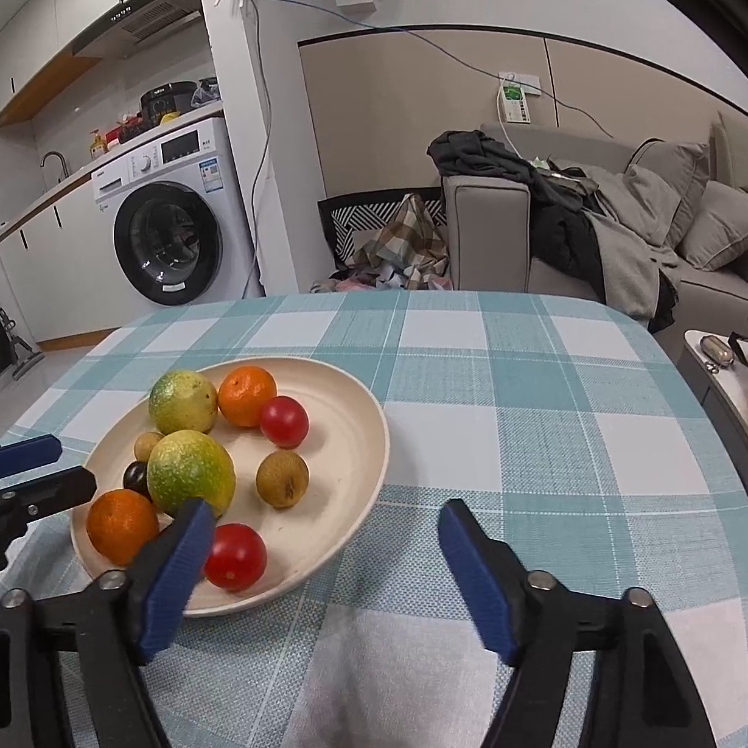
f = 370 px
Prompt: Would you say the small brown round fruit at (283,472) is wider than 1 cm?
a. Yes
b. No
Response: a. Yes

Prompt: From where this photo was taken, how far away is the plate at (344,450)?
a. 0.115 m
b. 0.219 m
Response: b. 0.219 m

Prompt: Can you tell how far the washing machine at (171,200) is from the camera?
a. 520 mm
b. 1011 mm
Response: b. 1011 mm

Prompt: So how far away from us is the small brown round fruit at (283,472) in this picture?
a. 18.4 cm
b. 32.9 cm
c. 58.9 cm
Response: a. 18.4 cm

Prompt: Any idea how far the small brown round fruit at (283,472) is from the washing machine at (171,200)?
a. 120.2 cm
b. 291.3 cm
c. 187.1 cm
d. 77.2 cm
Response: a. 120.2 cm

